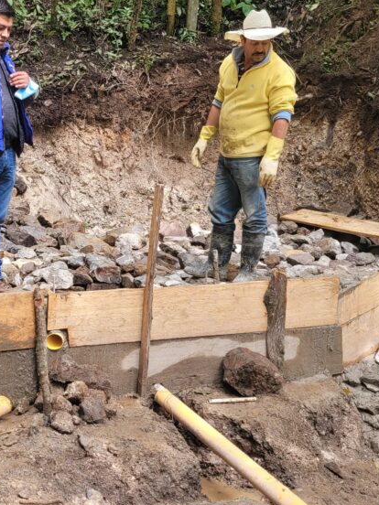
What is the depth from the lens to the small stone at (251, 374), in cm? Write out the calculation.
Opposite edges: (222, 377), (282, 377)
True size parallel to the image plane ~ 36.1 cm
Size in pixels = 282 - 222 = 60 px
Focal length ~ 650 px
Depth = focal length * true size / size in pixels = 650 * 36.1 / 60 = 391.1 cm
